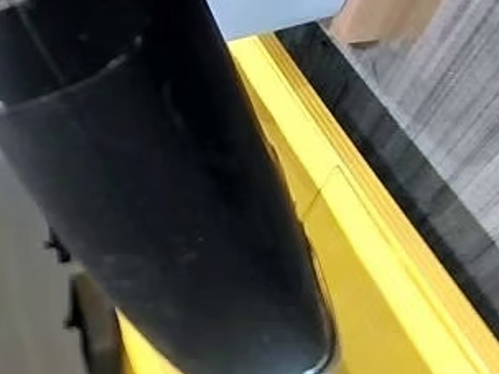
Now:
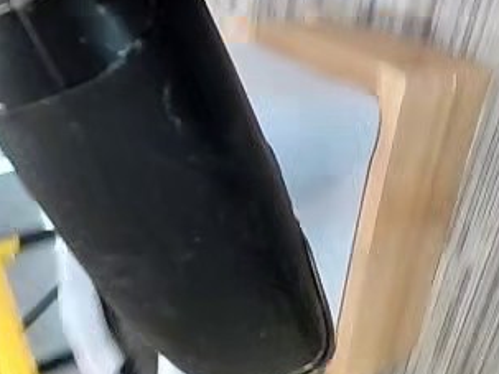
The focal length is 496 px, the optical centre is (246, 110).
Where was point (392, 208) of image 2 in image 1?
out of view
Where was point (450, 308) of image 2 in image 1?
out of view
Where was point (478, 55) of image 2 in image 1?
out of view
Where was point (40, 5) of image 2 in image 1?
on the gripper
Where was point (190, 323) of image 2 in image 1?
on the gripper
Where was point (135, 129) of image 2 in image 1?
on the gripper
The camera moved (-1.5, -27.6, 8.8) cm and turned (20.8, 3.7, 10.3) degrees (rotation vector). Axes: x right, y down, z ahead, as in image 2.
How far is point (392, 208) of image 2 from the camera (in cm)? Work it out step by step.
Match in image 1: out of view, so can't triangulate
Depth ≈ 65.7 cm
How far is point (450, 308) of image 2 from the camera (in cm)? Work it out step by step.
Match in image 1: out of view, so can't triangulate
Depth ≈ 80.6 cm
